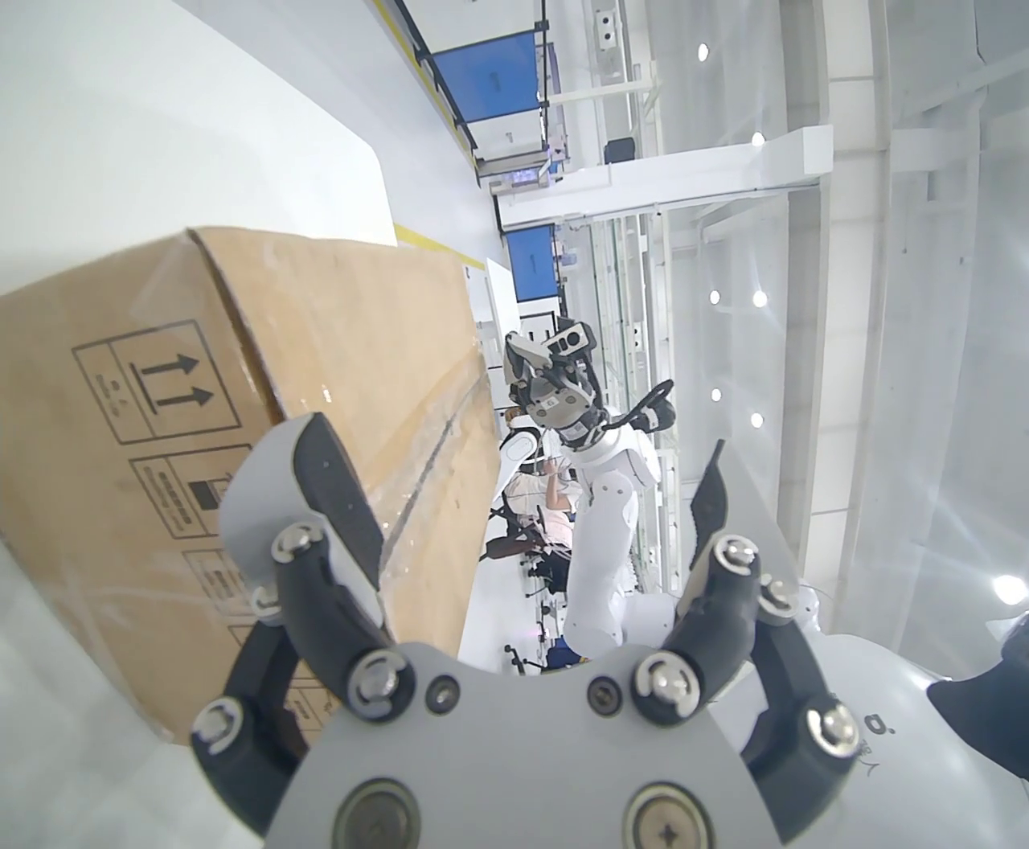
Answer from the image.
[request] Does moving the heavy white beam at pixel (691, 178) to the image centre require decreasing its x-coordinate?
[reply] Yes
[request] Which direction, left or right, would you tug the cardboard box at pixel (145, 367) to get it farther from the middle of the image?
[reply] Left
